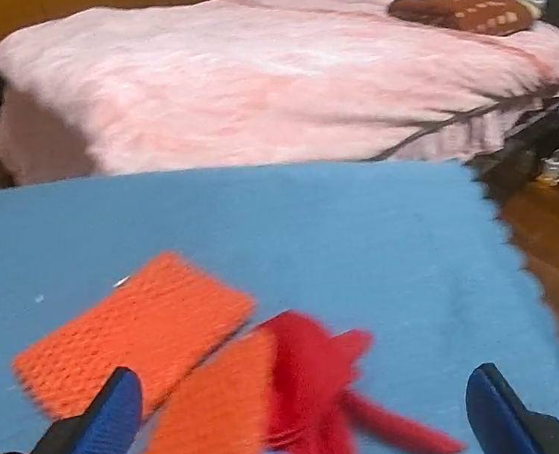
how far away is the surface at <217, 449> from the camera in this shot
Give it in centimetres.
Looks like 17 cm.

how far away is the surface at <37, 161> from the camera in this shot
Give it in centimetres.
Looks like 104 cm.

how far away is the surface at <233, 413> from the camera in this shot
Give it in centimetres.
Looks like 19 cm.

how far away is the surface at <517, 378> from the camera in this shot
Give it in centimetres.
Looks like 25 cm.

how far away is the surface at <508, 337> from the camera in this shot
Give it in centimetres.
Looks like 28 cm.

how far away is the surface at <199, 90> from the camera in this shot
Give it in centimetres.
Looks like 67 cm.

